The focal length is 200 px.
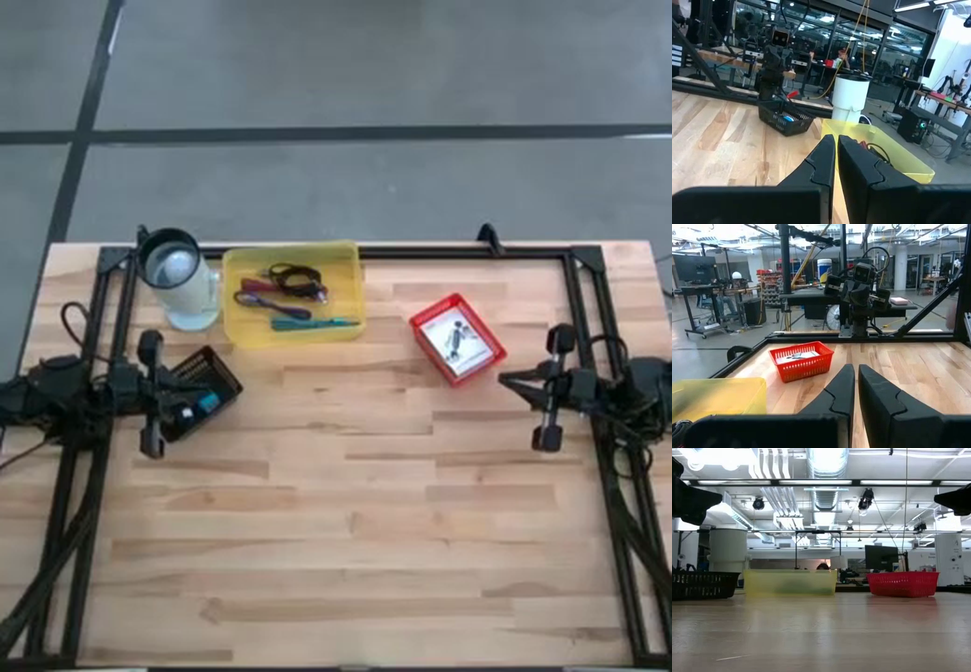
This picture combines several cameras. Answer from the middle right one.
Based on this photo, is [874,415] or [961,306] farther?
[961,306]

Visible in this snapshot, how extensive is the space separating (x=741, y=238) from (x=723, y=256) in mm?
540

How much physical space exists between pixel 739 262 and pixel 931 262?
409.6cm

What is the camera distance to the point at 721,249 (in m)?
4.438

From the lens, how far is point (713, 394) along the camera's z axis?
413mm

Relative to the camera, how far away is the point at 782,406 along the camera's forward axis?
0.444 meters

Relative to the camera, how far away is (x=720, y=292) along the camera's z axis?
3789mm

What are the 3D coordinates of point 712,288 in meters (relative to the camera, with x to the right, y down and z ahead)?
(-1.900, -0.834, 3.661)

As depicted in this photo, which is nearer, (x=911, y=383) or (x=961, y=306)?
(x=911, y=383)

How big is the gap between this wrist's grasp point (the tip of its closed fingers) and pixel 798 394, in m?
0.397

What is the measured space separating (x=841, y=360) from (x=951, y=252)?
175.24 inches

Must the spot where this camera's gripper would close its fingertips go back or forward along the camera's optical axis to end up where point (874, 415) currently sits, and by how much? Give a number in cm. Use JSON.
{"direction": "back", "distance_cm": 3.6}

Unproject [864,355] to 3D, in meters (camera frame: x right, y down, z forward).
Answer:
(0.144, 0.063, 0.667)

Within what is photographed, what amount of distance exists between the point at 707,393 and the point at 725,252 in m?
4.796

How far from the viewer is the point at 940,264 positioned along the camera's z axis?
3.939 m

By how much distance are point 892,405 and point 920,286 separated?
4.518 metres

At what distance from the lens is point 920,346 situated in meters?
0.694

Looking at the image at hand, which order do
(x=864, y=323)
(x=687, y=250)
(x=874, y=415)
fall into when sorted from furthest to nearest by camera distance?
(x=687, y=250)
(x=864, y=323)
(x=874, y=415)

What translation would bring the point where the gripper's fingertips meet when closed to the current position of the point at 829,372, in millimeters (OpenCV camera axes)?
(4, 85, 465)

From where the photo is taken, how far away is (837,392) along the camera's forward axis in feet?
0.234

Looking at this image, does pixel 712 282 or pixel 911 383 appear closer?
pixel 911 383

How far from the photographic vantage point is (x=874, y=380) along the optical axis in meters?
0.081

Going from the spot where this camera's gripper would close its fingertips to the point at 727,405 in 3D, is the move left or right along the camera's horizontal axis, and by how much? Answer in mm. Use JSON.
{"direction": "left", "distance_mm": 202}

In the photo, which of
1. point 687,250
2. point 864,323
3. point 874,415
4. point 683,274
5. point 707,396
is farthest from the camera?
point 687,250

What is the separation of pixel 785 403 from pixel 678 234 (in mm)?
5399

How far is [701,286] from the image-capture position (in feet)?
12.035

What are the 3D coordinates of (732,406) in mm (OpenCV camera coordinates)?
(-173, 139, 410)
